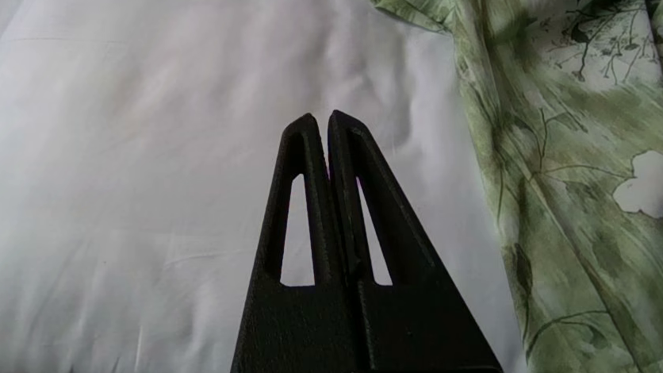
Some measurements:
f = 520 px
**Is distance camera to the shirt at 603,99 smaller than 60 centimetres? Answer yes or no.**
Yes

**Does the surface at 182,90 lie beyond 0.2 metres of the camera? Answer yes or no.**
Yes

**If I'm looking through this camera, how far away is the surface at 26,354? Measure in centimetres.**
Estimated at 24.0 centimetres.

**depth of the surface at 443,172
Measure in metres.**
The surface at 443,172 sits about 0.336 metres away.

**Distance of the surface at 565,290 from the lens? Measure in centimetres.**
It's about 30.8 centimetres away.

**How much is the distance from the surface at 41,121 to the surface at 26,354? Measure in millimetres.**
Looks like 135 millimetres.

